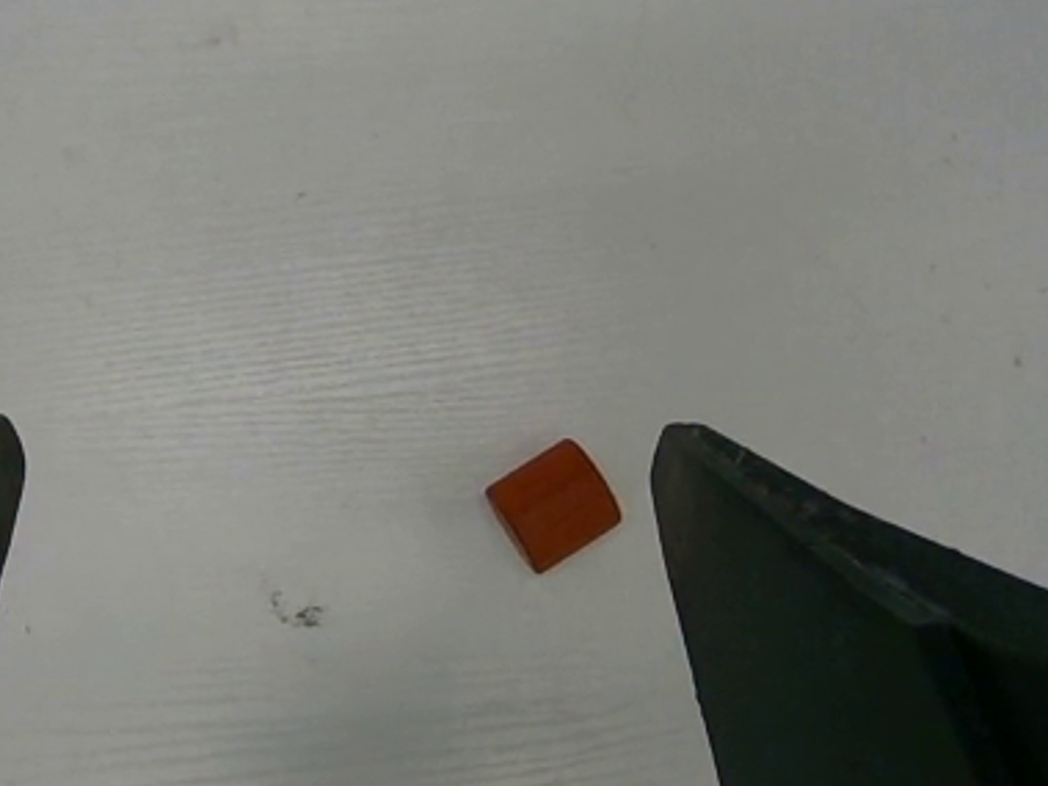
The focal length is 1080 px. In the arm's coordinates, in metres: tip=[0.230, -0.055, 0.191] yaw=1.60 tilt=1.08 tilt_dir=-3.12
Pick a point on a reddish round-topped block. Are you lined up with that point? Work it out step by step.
Reddish round-topped block: pixel (552, 500)
Where the gripper would land if lowered vertically: (356, 495)
Offset right in the image: about 0.056 m
Offset up in the image: about -0.002 m
Image right, in the arm's axes = (cos(yaw), sin(yaw)) = (cos(1.60), sin(1.60)) = (-0.029, 1.000)
Image up, in the arm's axes = (-sin(yaw), cos(yaw)) = (-1.000, -0.029)
Move = offset right * image right + offset up * image up = 0.056 * (-0.029, 1.000) + (-0.002) * (-1.000, -0.029) = (0.000, 0.056) m
New position = tip + move = (0.230, -0.055) + (0.000, 0.056) = (0.230, 0.001) m
Length of the move = sqrt(0.000^2 + 0.056^2) = 0.056 m
Lined up (within 0.02 m)? 0.056 >= 0.02, so no
